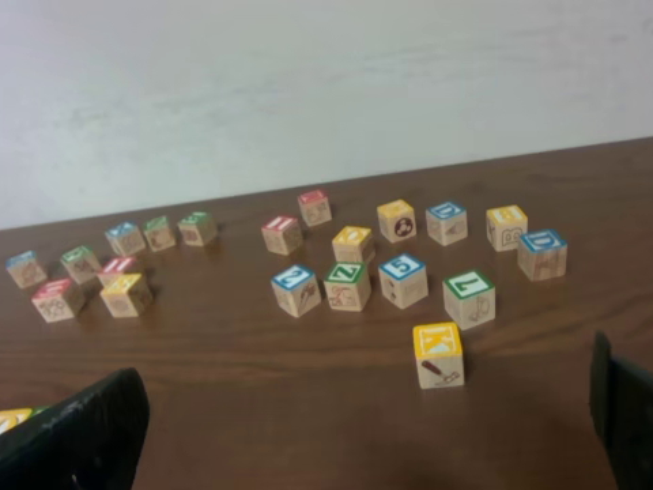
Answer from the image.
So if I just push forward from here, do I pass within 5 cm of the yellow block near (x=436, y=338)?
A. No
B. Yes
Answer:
A. No
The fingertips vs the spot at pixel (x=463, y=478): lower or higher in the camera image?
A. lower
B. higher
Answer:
B. higher
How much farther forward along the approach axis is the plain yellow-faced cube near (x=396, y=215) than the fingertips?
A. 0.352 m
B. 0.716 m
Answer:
A. 0.352 m
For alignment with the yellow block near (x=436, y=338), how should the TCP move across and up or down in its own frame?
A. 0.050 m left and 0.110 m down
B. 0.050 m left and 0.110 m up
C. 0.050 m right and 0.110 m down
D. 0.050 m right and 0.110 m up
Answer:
C. 0.050 m right and 0.110 m down
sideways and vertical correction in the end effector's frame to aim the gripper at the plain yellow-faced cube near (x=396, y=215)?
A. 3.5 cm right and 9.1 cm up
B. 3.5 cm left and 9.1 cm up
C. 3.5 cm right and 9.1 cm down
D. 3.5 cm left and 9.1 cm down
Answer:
C. 3.5 cm right and 9.1 cm down
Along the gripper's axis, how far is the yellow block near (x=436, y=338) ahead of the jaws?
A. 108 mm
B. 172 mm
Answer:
B. 172 mm
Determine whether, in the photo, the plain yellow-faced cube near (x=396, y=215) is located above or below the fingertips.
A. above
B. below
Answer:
A. above
